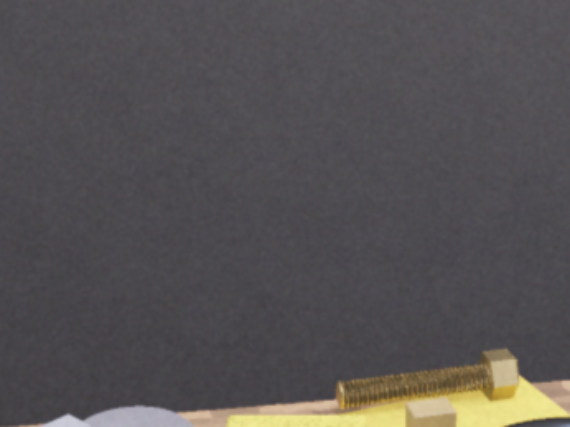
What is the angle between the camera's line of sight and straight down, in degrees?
70
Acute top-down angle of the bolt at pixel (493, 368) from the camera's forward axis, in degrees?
77
